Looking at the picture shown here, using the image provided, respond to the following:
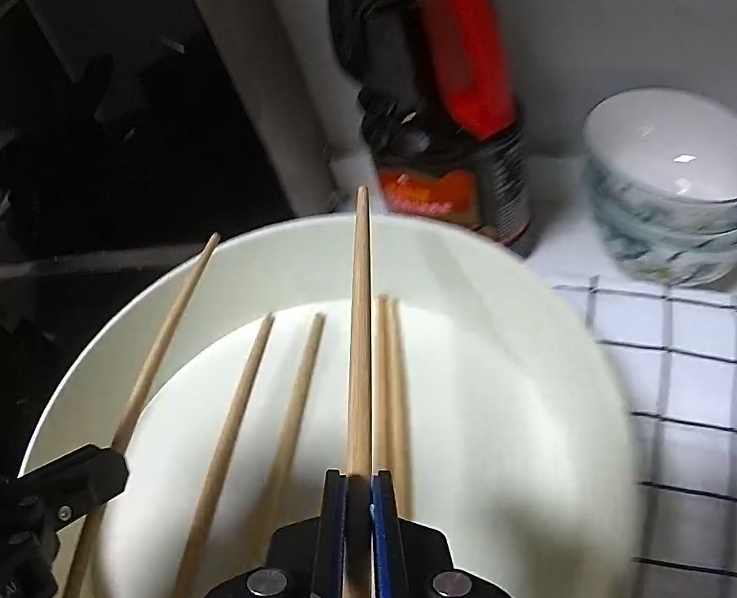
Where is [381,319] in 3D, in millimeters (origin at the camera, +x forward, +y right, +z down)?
(275, 7, 12)

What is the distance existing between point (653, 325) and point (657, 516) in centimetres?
10.7

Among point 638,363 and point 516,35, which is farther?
point 516,35

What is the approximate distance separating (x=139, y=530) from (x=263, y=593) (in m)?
0.203

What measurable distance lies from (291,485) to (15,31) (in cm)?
42.4

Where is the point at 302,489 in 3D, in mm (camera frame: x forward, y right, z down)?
(221, -32, 91)

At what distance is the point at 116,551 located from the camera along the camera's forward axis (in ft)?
0.711

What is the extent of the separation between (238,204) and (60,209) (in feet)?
0.796

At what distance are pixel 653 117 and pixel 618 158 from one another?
0.056 m

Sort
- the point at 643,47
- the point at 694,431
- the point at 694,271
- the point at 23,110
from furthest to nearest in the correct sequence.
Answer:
the point at 23,110
the point at 643,47
the point at 694,271
the point at 694,431

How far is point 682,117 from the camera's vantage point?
0.796 ft

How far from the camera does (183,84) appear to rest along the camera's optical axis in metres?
0.293

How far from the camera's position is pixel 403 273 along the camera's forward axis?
0.266m

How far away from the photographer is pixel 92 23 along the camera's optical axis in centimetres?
26.3

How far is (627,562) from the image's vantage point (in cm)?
11.5

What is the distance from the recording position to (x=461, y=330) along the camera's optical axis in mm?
259

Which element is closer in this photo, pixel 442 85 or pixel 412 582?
pixel 412 582

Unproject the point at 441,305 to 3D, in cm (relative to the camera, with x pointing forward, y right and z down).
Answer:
(26.4, 3.9, 0.3)

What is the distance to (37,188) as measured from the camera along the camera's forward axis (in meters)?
0.435

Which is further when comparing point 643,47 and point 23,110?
point 23,110

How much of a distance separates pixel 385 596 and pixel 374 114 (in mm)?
249

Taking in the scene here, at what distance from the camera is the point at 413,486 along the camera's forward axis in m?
0.208

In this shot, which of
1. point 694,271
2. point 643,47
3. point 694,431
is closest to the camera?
point 694,431
